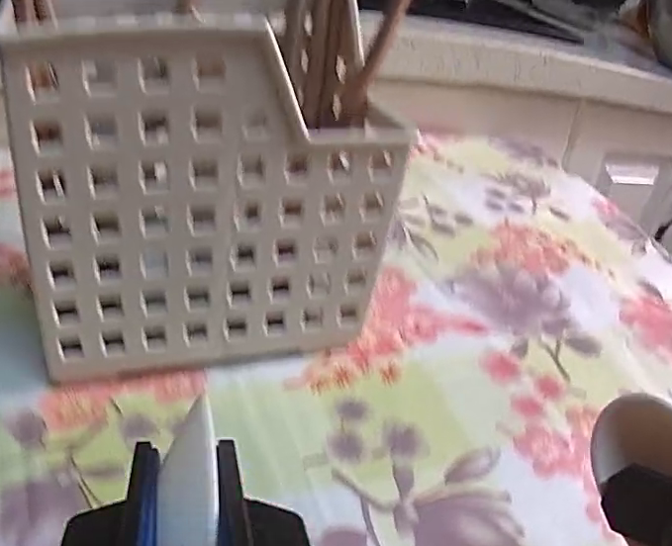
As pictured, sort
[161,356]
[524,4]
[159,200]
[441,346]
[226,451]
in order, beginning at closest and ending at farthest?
[226,451] → [159,200] → [161,356] → [441,346] → [524,4]

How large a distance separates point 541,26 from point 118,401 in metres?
0.62

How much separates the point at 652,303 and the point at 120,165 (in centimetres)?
35.3

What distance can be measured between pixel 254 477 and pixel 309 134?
0.407 ft

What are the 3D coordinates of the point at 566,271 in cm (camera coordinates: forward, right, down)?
(38.9, 15.5, -0.3)

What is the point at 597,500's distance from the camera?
0.772 feet

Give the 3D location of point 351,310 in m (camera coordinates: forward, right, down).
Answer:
(0.271, 0.007, 0.016)

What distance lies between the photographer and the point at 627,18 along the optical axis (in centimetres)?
102.6

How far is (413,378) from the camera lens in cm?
27.7

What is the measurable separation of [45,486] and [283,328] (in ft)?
0.38

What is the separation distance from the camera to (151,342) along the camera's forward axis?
236 mm

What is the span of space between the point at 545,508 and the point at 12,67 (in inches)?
9.79

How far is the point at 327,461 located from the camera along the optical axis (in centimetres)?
22.8

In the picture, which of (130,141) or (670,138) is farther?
(670,138)

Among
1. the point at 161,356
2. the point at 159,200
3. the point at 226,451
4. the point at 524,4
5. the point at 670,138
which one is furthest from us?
the point at 524,4

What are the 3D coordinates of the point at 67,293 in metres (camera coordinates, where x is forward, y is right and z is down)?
(0.203, -0.095, 0.007)

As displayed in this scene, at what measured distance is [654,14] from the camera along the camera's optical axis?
2.271 ft

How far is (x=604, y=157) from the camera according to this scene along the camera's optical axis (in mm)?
681

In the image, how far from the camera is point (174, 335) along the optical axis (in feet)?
0.77

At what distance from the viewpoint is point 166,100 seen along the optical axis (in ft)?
0.58

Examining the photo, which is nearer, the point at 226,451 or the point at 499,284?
the point at 226,451

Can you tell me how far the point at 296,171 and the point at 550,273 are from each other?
0.23 m

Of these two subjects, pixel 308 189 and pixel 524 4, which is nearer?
pixel 308 189
